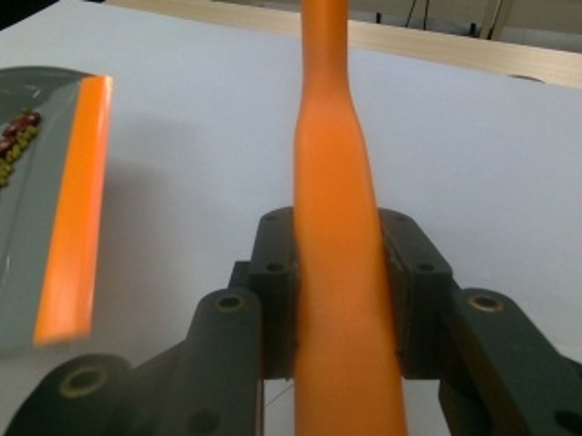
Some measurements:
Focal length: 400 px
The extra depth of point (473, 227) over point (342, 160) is 10.4cm.
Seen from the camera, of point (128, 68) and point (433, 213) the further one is point (128, 68).
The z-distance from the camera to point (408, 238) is 8.9cm.
